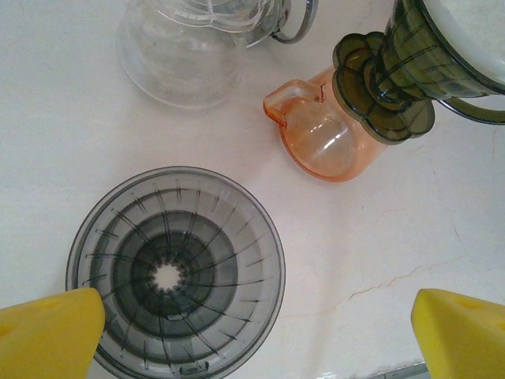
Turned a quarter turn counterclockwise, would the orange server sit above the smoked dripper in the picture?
yes
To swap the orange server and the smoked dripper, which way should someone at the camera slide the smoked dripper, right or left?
right
